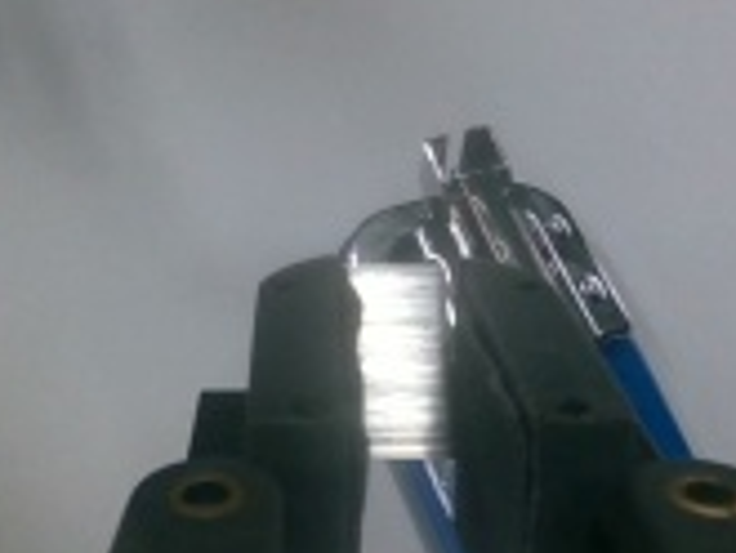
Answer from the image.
Distance (the surface at (466, 64), the surface at (403, 122)) (cm): 3
how much farther the surface at (180, 412) is than the surface at (519, 546) (cm): 13
distant one of the surface at (51, 524), the surface at (466, 64): surface at (466, 64)
